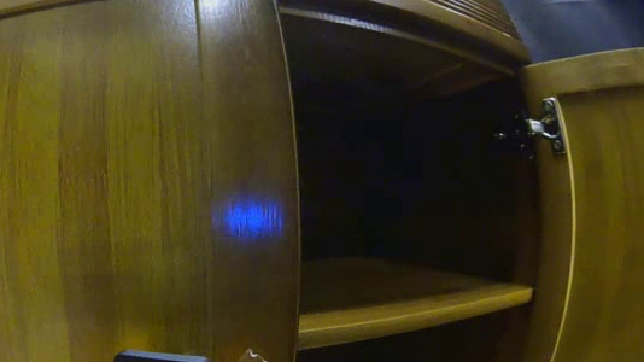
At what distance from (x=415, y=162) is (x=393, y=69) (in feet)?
0.532

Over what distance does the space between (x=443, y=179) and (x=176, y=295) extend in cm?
35.2

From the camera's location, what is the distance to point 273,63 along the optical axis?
150 mm

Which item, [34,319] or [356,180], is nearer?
[34,319]

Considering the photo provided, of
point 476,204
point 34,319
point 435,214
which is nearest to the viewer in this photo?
point 34,319

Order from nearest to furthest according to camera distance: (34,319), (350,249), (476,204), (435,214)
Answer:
(34,319) → (476,204) → (435,214) → (350,249)

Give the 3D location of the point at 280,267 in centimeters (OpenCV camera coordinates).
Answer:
(-1.5, 3.6, 14.0)

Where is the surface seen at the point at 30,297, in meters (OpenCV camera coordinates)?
(-0.110, 0.049, 0.111)

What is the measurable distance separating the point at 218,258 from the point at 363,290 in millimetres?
190

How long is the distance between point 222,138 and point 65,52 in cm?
7.8

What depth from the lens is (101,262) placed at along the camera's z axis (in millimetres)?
123

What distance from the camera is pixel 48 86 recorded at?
123 mm

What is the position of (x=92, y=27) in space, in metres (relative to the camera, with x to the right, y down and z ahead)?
(-0.086, -0.079, 0.131)

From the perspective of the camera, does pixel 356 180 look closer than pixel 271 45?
No

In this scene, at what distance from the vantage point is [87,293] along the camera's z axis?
119mm

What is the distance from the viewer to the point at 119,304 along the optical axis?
12.3 cm

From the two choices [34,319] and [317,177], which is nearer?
[34,319]

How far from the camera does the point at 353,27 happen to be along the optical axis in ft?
0.808

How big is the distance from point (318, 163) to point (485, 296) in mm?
350

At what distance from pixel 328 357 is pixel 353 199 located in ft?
0.914

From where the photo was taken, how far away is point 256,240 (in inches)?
5.49

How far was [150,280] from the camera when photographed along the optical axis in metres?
0.128

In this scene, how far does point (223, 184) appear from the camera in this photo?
0.139 meters
